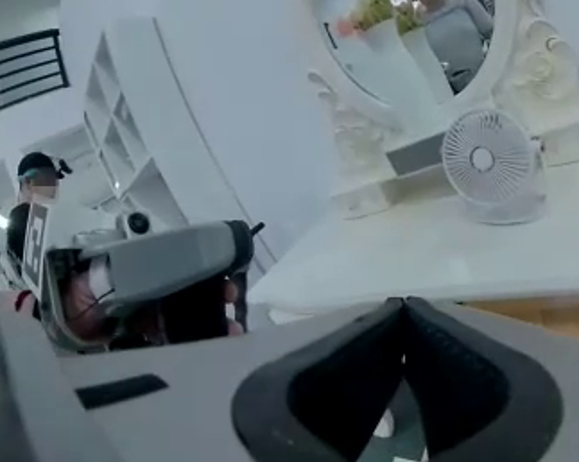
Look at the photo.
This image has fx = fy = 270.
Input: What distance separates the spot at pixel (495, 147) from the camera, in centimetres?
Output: Estimated at 28.0 cm.
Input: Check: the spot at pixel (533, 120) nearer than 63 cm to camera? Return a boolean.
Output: true
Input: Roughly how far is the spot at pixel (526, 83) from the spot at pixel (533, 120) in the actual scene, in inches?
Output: Roughly 3.7 in.
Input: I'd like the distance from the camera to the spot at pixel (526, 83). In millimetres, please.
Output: 353 mm, roughly.
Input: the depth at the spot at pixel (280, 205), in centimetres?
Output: Looks like 115.1 cm.
